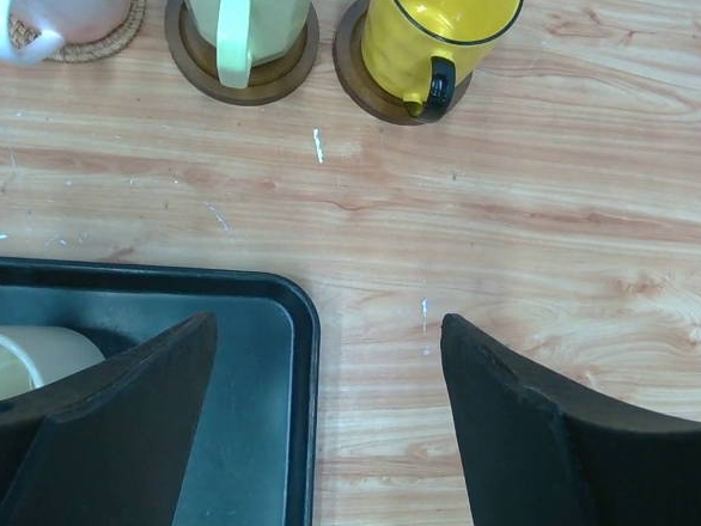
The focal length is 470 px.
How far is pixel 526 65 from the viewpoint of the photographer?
1.268 ft

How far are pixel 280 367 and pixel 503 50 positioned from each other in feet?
1.014

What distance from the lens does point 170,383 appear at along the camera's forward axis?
111 millimetres

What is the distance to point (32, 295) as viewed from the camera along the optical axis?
11.54 inches

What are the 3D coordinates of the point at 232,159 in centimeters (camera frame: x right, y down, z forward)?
(-8.4, -7.4, 33.0)

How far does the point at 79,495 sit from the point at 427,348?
0.284 m

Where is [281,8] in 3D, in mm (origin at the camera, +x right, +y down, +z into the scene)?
(-39, -144, 261)

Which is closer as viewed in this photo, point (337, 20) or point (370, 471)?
point (370, 471)

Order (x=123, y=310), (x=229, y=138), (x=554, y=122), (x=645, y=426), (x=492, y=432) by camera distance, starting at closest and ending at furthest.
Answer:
(x=645, y=426), (x=492, y=432), (x=123, y=310), (x=229, y=138), (x=554, y=122)

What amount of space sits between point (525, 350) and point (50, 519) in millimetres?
337

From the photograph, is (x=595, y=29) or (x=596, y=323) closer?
(x=596, y=323)

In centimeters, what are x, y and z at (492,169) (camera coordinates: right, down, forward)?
(11.2, -7.4, 36.8)

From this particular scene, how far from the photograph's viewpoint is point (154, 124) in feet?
1.059

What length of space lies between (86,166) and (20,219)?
5.3cm

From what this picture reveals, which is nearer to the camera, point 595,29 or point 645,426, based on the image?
point 645,426

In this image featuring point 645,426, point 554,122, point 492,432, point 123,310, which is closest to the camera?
point 645,426

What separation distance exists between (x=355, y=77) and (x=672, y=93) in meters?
0.290

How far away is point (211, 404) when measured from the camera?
1.001 feet

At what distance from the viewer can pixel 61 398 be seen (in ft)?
0.262

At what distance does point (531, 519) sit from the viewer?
79 millimetres

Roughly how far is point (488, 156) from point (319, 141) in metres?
0.134

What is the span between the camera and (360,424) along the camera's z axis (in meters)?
0.322

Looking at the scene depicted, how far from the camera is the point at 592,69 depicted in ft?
1.307
